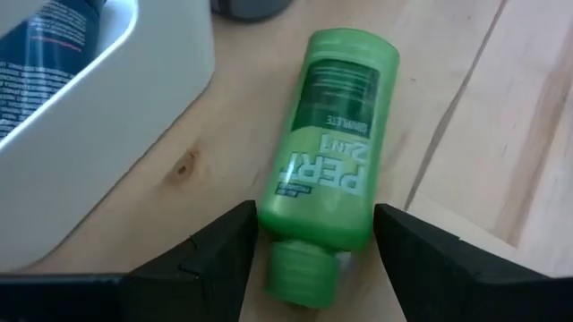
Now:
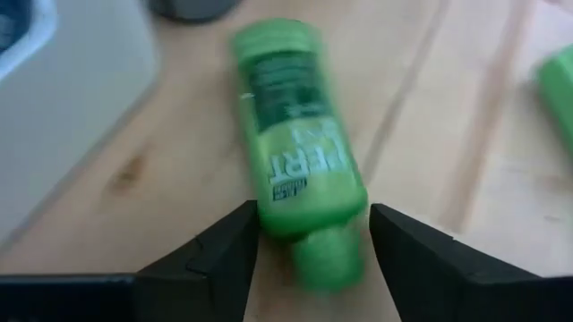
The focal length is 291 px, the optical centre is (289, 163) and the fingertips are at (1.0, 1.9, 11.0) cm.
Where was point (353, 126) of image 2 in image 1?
[404, 127]
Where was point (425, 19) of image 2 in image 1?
[482, 22]
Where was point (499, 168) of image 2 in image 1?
[558, 181]
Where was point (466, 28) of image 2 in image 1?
[524, 31]
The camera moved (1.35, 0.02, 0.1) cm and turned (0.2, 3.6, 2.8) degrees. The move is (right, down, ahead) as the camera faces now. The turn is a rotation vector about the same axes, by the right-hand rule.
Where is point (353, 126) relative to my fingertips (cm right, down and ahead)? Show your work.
Match in image 1: (404, 127)
Lens distortion: small
Corrected for the turn = (404, 127) rotated by (-0.2, -3.6, -2.8) degrees = (381, 124)
Disparity in x = 381 - 353 = 28 px
Pixels from centre = 381 - 289 = 92 px
Depth = (focal length * move right - pixels from centre * move ahead) / disparity = (291 * 1.35 - 92 * 0.1) / 28 = (392.85 - 9.2) / 28 = 383.65 / 28 = 13.7 cm
Right of the camera = (x - centre x) * depth / focal length = (353 - 289) * 13.7 / 291 = 3.0 cm
Down from the camera = (y - centre y) * depth / focal length = (126 - 163) * 13.7 / 291 = -1.7 cm
Offset = (right, down, depth) - fingertips = (3.0, -1.7, 13.7) - (1.0, 1.9, 11.0) = (2.0, -3.6, 2.7) cm
Between the fingers? no
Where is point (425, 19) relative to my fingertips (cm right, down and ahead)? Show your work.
Match in image 1: (482, 22)
Lens distortion: small
Corrected for the turn = (482, 22) rotated by (-0.2, -3.6, -2.8) degrees = (450, 20)
Disparity in x = 450 - 425 = 25 px
Pixels from centre = 450 - 289 = 161 px
Depth = (focal length * move right - pixels from centre * move ahead) / disparity = (291 * 1.35 - 161 * 0.1) / 25 = (392.85 - 16.1) / 25 = 376.75 / 25 = 15.1 cm
Right of the camera ≈ 7.2 cm
Down from the camera ≈ -7.6 cm
Offset = (right, down, depth) - fingertips = (7.2, -7.6, 15.1) - (1.0, 1.9, 11.0) = (6.2, -9.5, 4.1) cm
Between the fingers? no
